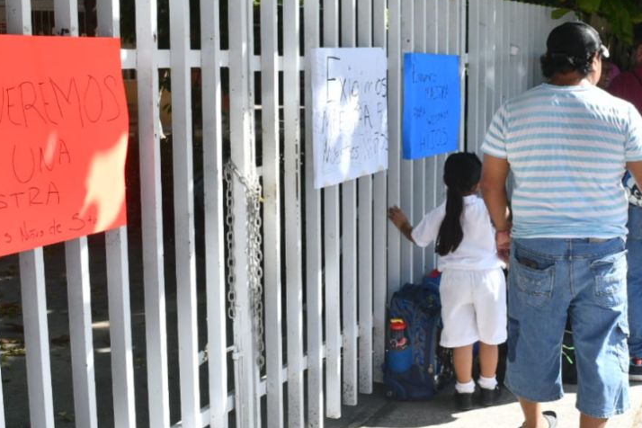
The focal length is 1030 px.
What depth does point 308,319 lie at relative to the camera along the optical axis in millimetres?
5013

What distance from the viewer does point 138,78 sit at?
12.4 ft

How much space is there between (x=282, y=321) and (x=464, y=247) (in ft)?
3.27

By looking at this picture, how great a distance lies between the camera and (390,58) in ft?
18.1

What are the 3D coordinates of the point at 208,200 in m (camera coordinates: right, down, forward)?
(-0.46, -0.06, 4.27)

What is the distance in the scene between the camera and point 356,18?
17.0 ft

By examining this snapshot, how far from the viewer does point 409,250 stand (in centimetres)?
599

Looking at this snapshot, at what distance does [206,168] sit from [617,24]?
5.36 metres

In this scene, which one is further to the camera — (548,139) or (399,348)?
(399,348)

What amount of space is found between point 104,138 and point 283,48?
4.29 ft

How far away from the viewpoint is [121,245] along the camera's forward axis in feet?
12.3

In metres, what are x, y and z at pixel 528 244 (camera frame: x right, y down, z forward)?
(0.89, 0.13, 4.36)

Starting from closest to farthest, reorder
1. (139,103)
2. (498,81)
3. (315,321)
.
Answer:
(139,103) < (315,321) < (498,81)

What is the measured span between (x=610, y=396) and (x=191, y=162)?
200 centimetres

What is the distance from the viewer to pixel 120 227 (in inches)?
148

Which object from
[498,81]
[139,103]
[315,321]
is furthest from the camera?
[498,81]

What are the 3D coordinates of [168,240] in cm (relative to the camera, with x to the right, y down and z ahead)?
(-145, 25, 1007)

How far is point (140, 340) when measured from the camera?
7.13 metres

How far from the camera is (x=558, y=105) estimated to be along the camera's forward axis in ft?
13.8

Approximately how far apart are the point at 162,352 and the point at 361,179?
172cm

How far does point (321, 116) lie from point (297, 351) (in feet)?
3.65

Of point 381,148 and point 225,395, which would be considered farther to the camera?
point 381,148

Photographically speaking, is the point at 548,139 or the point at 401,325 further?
the point at 401,325
